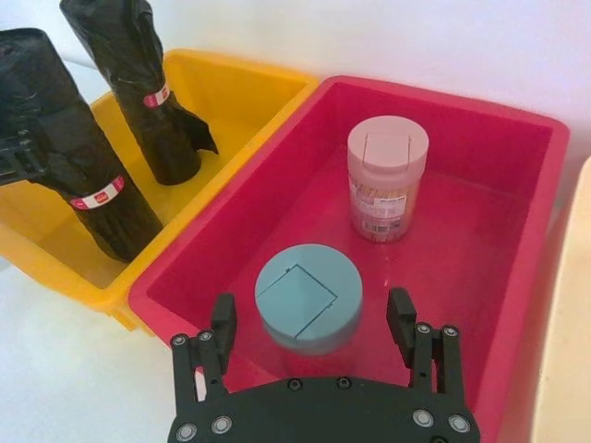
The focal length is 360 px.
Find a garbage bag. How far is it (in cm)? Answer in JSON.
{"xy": [46, 117], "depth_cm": 18.4}
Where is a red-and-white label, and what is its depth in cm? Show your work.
Location: (102, 197)
Opposite edges: (75, 207), (123, 184)
Size in the image = sqrt((123 - 75)^2 + (207 - 184)^2) = 53 px
Real size: about 3.3 cm
Distance from the camera = focal length * real size / size in the image = 360 * 3.3 / 53 = 22.4 cm
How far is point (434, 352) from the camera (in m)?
0.146
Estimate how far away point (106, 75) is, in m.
0.253
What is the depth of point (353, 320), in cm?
15.6
